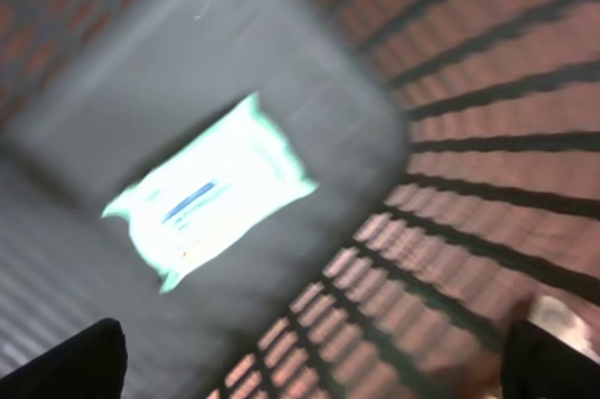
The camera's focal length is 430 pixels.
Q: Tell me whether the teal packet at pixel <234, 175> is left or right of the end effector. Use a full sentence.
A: Compared with the jaws, the teal packet at pixel <234, 175> is off to the left.
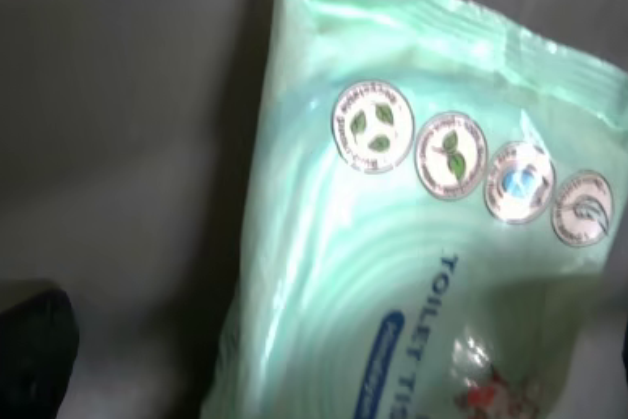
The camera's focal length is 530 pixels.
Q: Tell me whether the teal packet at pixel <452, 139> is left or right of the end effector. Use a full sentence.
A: Compared with the jaws, the teal packet at pixel <452, 139> is off to the right.
